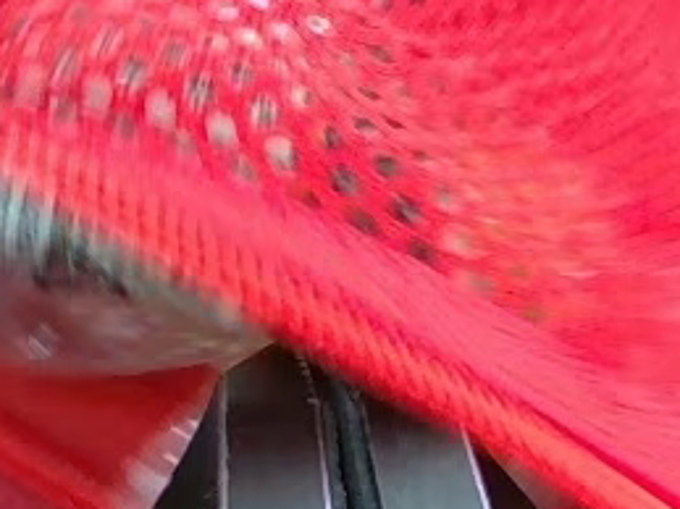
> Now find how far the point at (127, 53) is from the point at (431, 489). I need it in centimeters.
roughly 4.7 centimeters
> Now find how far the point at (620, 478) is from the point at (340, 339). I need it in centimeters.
roughly 2.5 centimeters
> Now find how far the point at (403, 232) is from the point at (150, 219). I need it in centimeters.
roughly 3.0 centimeters
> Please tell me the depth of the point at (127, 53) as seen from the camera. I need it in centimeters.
roughly 9.1 centimeters
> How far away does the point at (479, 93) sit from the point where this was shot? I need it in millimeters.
roughly 118 millimeters
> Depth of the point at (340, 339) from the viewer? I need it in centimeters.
roughly 7.2 centimeters
